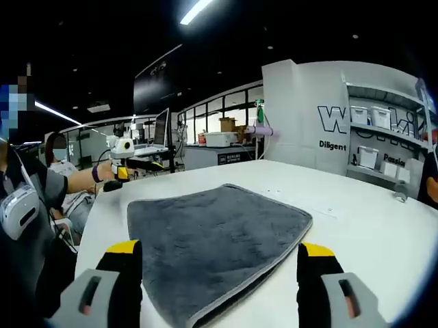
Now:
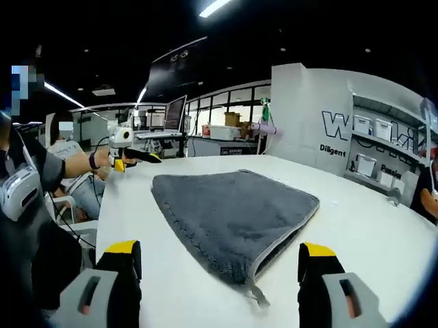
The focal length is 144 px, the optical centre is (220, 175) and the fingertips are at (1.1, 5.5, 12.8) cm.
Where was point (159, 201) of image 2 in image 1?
[130, 234]
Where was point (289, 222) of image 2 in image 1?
[264, 256]
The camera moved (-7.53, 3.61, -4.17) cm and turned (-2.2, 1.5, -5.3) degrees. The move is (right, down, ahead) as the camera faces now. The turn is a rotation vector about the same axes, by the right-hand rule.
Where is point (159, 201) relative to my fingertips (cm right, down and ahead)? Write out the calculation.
Match in image 1: (130, 234)
Lens distortion: too large to triangulate
Depth by eye ≈ 28.4 cm
Right of the camera ≈ -12.9 cm
Down from the camera ≈ 5.6 cm
From the fingertips = (right, down, depth) - fingertips = (-12.9, 5.6, 28.4) - (1.1, 5.5, 12.8) = (-14.0, 0.1, 15.6) cm
Between the fingers? no
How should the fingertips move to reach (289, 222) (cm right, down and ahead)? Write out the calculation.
Match in image 1: (264, 256)
Lens distortion: too large to triangulate
Depth by eye ≈ 24.0 cm
Right of the camera ≈ 12.9 cm
Down from the camera ≈ 8.9 cm
From the fingertips = (right, down, depth) - fingertips = (12.9, 8.9, 24.0) - (1.1, 5.5, 12.8) = (11.8, 3.4, 11.2) cm
Between the fingers? no
